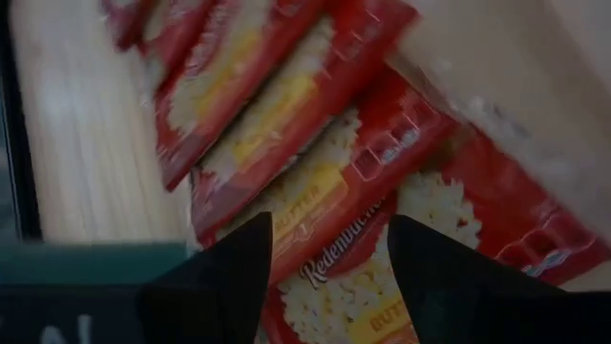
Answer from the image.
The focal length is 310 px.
The straight-line distance between the gripper tips and the red popcorn bag at x=177, y=23 is 20.7 centimeters.
In the pointing direction, the distance still to close between the jaws and the narrower red packet at x=327, y=204 is 4.1 centimeters.
